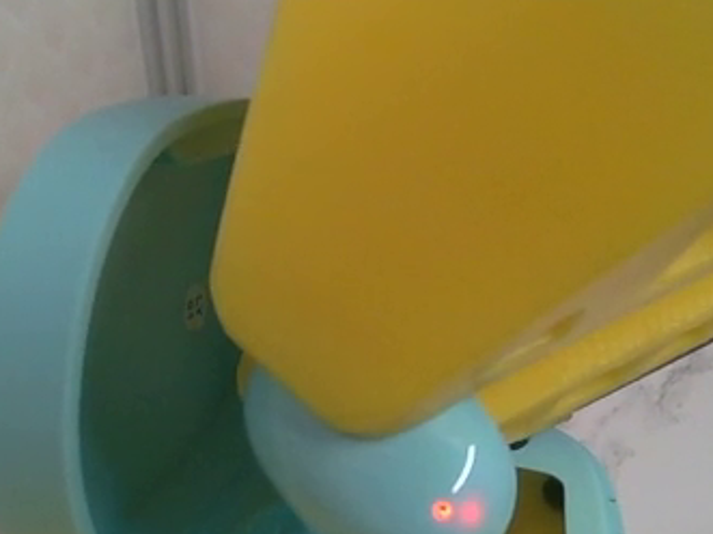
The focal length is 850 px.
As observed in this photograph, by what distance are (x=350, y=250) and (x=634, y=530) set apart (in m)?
0.47

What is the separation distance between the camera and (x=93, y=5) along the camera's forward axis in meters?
0.78

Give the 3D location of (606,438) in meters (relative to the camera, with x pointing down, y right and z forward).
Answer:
(0.109, 0.159, 0.523)

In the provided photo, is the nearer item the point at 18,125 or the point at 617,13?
the point at 617,13

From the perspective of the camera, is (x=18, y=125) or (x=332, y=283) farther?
(x=18, y=125)

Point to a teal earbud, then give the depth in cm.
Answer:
(378, 504), 5.6 cm

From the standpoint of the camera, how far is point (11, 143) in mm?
725

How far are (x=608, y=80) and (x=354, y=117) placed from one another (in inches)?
0.54

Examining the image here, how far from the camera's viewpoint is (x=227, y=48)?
85.5 centimetres

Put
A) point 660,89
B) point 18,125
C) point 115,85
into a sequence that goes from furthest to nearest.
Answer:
point 115,85 → point 18,125 → point 660,89

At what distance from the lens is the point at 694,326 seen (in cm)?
7.7

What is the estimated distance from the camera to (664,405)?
0.55 meters

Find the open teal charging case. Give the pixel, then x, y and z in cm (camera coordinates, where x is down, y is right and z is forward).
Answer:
(65, 386), at (0.8, -1.8, 5.4)

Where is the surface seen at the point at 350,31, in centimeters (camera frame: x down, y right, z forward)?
(-1.2, 0.0, 4.6)

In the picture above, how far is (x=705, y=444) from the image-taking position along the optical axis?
519 mm

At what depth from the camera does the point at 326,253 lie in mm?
51

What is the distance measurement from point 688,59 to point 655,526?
48.0 centimetres

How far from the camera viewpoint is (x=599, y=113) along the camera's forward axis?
42 millimetres
